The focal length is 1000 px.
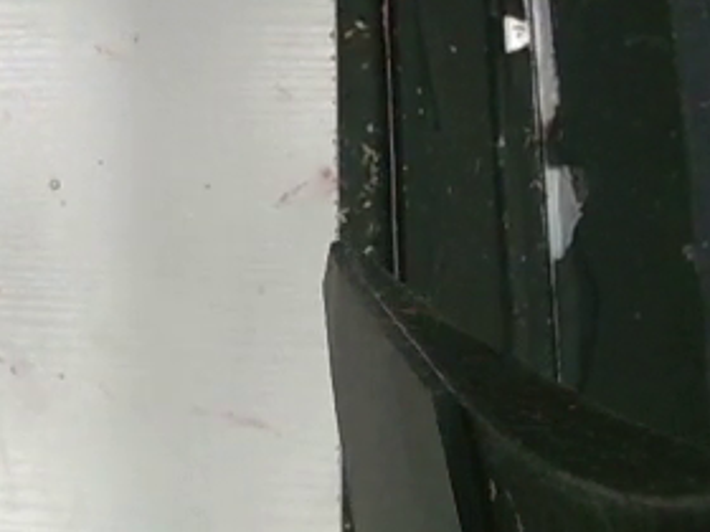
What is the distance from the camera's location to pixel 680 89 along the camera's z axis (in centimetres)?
45.3

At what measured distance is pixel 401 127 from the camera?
0.428m

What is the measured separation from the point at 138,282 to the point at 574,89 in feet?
0.669

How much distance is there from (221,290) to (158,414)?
55 millimetres

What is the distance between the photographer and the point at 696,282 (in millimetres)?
447

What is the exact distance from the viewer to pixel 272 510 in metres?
0.403

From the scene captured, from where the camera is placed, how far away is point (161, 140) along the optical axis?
1.326 ft

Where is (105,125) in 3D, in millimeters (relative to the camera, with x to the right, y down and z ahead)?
(-103, -58, 399)

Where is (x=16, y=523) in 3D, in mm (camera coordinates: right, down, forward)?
(-131, 100, 380)

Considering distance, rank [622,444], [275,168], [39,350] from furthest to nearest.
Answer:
[275,168] → [39,350] → [622,444]

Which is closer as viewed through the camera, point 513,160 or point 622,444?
point 622,444

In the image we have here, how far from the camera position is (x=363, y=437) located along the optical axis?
12.4 cm

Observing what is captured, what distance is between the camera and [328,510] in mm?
407

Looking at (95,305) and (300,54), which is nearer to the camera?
(95,305)

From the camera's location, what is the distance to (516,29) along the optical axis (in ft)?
1.451

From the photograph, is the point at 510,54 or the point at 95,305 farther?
the point at 510,54

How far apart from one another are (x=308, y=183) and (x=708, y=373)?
0.182 metres

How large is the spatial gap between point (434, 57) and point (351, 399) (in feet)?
1.061

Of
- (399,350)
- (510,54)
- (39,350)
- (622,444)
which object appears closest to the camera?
(622,444)

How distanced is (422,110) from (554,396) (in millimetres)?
342

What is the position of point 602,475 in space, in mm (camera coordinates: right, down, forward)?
(17, 14, 74)

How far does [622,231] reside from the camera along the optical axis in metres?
0.441

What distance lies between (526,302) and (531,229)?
3.1 centimetres
